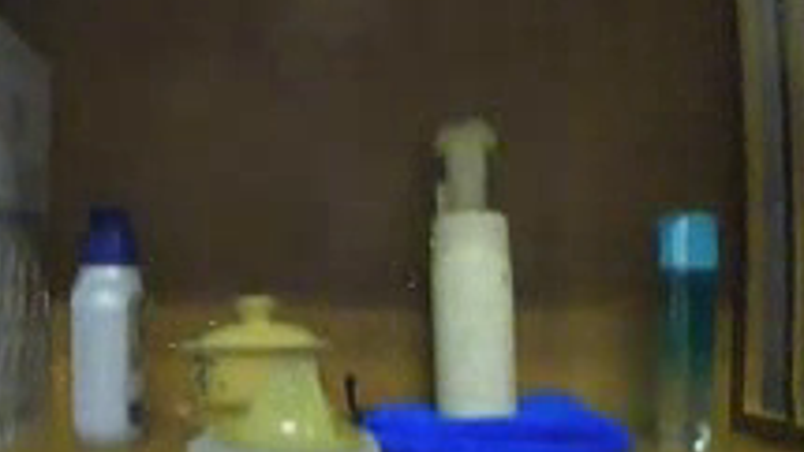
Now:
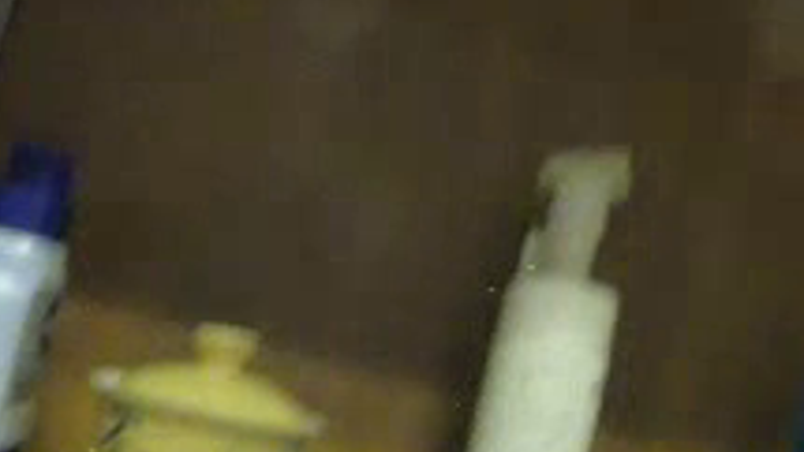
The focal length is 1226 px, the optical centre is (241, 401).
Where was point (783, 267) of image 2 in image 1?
[624, 163]
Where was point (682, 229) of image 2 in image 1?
[554, 150]
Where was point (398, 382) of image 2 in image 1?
[388, 310]
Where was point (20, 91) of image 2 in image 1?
[75, 168]
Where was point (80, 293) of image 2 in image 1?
[155, 296]
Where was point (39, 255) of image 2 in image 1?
[123, 276]
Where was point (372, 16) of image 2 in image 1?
[291, 64]
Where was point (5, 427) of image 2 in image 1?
[130, 388]
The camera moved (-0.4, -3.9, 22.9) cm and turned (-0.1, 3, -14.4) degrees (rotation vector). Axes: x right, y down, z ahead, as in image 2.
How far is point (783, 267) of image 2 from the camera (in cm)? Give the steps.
In image 1: (624, 163)
Lens distortion: too large to triangulate
Depth ≈ 51.2 cm
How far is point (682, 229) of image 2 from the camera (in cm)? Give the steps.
In image 1: (554, 150)
Lens distortion: too large to triangulate
Depth ≈ 51.2 cm
